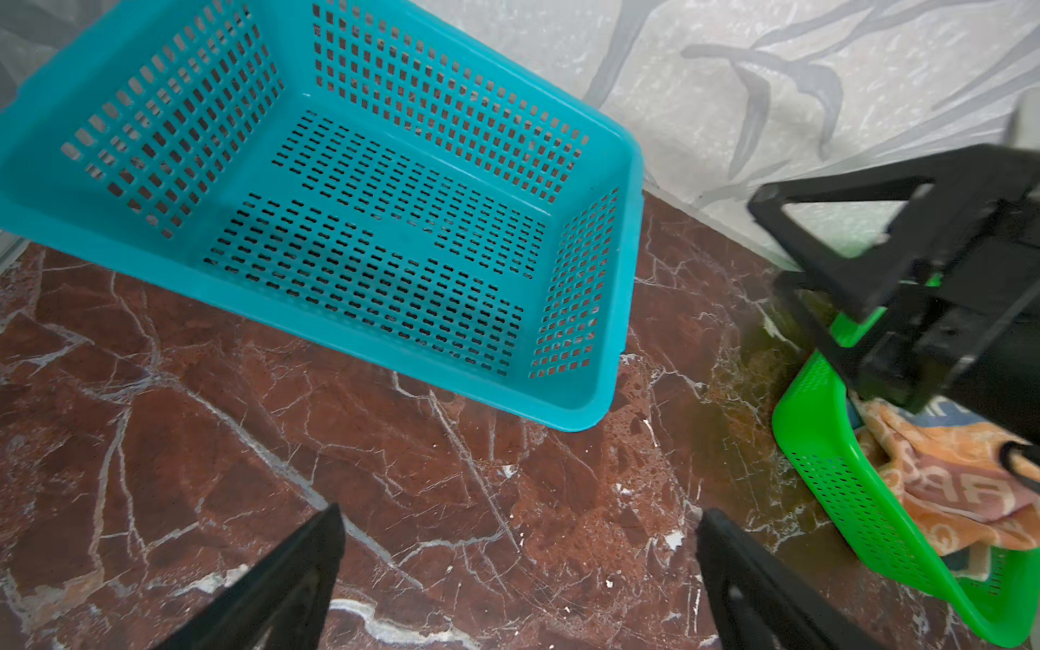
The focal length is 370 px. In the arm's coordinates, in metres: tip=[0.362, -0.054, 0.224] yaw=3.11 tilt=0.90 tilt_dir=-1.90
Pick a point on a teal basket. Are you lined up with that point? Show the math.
Teal basket: at (312, 163)
Where the gripper would land if lowered straight down: (417, 499)
Error right in the image ≈ -0.118 m
Error up in the image ≈ 0.259 m
Image right, in the arm's axes = (cos(yaw), sin(yaw)) = (cos(3.11), sin(3.11)) = (-1.000, 0.032)
Image up, in the arm's axes = (-sin(yaw), cos(yaw)) = (-0.032, -1.000)
Move = error right * image right + error up * image up = -0.118 * (-1.000, 0.032) + 0.259 * (-0.032, -1.000) = (0.110, -0.263) m
New position = tip + move = (0.362, -0.054) + (0.110, -0.263) = (0.472, -0.317) m
Distance to move = sqrt(0.110^2 + (-0.263)^2) = 0.285 m
Lined up (within 0.02 m)? 0.285 >= 0.02, so no
